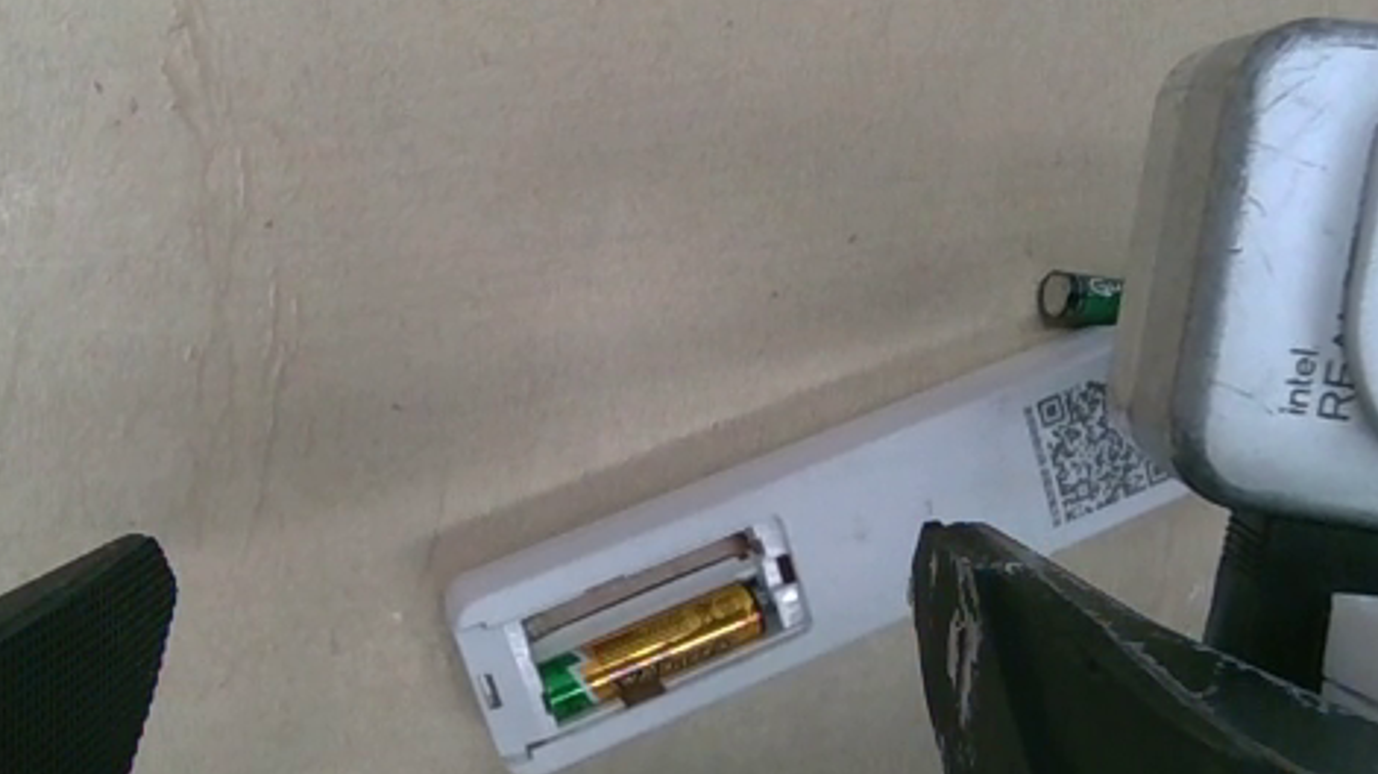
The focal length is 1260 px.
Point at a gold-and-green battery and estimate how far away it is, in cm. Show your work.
Location: (625, 664)
Endpoints: (543, 701), (770, 606)
Span in the image = √((770 − 543)² + (701 − 606)²) = 246 px
Actual span ≈ 4.5 cm
Distance from the camera = focal length × actual span / span in the image = 1260 × 4.5 / 246 = 23.0 cm
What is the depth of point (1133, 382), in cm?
11.9
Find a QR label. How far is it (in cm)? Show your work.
Location: (1092, 467)
Endpoints: (1067, 391), (1113, 502)
Span in the image = √((1113 − 1067)² + (502 − 391)²) = 120 px
Actual span ≈ 2.4 cm
Distance from the camera = focal length × actual span / span in the image = 1260 × 2.4 / 120 = 25.2 cm
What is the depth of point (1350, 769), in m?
0.08
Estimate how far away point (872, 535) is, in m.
0.23
